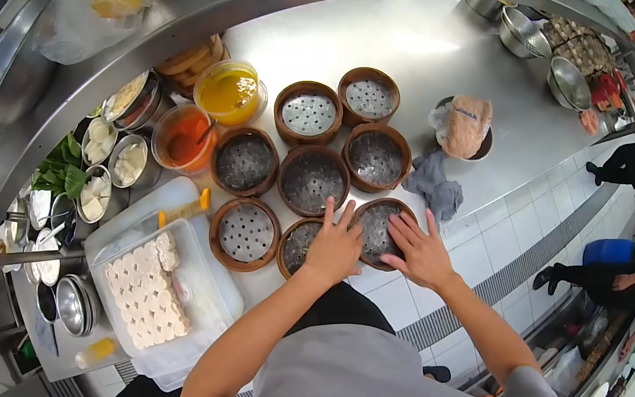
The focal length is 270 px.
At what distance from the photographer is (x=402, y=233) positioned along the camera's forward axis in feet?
1.679

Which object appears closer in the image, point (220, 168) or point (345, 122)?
point (220, 168)

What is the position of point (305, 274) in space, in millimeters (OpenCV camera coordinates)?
(-18, 112, 383)

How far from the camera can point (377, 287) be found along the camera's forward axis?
4.556 ft

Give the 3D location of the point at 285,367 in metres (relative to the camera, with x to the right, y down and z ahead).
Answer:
(-0.055, 0.263, 0.359)

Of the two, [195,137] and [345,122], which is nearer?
[195,137]

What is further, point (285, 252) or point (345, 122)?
point (345, 122)

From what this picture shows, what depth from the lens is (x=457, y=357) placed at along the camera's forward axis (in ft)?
4.183

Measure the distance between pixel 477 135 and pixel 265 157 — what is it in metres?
0.473

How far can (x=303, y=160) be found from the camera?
1.824ft

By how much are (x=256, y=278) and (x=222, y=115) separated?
13.95 inches

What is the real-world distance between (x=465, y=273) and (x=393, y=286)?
0.471m

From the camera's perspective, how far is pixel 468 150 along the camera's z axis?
52.6 cm

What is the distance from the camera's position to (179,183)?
21.66 inches

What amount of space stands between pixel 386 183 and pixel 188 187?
0.436 meters

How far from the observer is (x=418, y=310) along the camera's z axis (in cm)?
132.8

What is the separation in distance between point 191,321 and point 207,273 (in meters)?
0.125

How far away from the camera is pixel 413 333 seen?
1.258m

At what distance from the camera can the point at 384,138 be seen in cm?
57.7

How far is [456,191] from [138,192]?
77.6cm

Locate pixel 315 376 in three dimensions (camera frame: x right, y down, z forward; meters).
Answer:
(-0.005, 0.233, 0.297)
